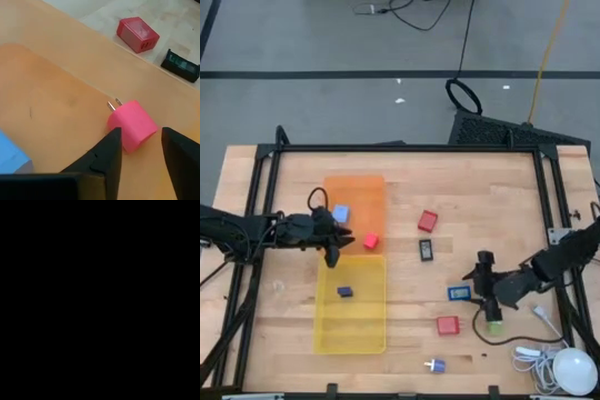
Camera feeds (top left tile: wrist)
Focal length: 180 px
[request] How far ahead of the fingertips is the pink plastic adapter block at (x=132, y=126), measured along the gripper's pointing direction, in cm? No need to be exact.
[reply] The forward distance from the fingertips along the approach axis to the pink plastic adapter block at (x=132, y=126) is 5 cm.
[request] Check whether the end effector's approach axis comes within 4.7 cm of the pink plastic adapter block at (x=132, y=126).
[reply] yep
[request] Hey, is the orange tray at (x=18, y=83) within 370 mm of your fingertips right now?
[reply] yep
